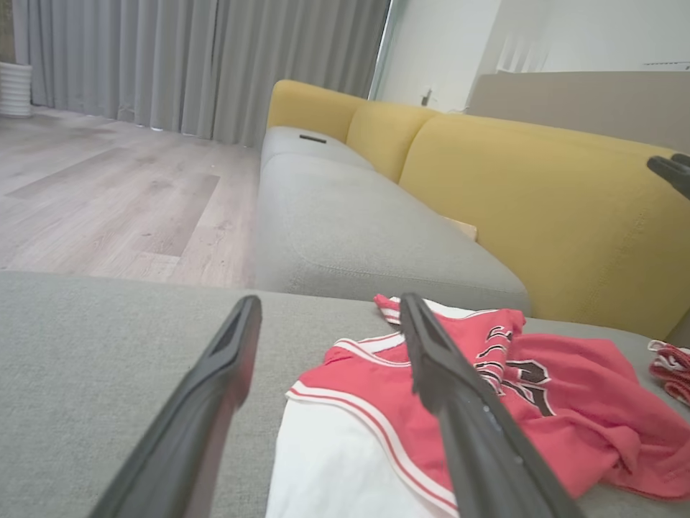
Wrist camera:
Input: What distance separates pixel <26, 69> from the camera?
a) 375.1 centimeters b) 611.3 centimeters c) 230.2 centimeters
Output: c
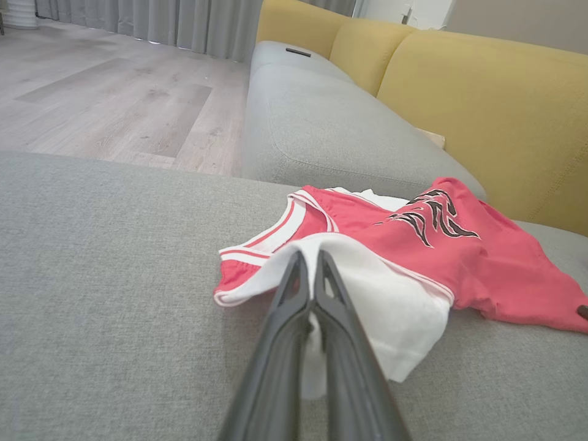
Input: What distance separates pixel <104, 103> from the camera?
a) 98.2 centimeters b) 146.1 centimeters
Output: b
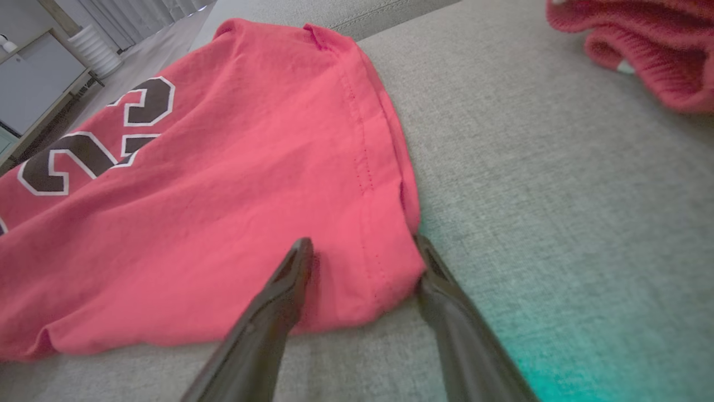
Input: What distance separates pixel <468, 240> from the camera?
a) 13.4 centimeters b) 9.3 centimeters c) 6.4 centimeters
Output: b
